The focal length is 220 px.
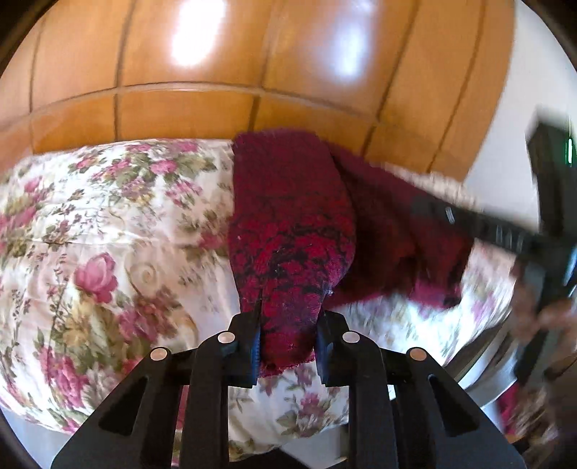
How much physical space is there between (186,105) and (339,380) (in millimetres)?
661

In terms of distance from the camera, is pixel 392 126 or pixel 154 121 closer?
pixel 154 121

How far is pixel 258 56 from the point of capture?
0.442 m

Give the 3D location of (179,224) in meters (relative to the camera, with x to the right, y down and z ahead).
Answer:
(-0.140, -0.021, 0.262)

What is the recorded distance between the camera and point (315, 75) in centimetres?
51.6

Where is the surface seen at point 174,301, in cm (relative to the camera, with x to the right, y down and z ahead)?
(-10.6, 5.6, 18.1)

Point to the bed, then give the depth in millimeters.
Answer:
(108, 253), 192 millimeters

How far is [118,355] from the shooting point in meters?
0.123

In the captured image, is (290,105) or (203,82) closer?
(203,82)

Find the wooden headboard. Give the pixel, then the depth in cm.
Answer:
(224, 72), 44.8 cm

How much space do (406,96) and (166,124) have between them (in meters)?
0.811

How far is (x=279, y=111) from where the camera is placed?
0.576 m

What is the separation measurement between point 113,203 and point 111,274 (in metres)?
0.147

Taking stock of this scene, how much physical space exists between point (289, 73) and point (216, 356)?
2.191 feet

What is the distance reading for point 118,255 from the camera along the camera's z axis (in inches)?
7.70

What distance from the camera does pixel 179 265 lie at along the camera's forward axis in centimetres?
21.3

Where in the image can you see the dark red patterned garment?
(292, 231)

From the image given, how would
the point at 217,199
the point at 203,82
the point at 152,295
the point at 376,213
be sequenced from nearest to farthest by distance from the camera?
the point at 152,295
the point at 376,213
the point at 217,199
the point at 203,82

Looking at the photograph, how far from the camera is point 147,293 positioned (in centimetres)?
17.7

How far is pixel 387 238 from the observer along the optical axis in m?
0.211
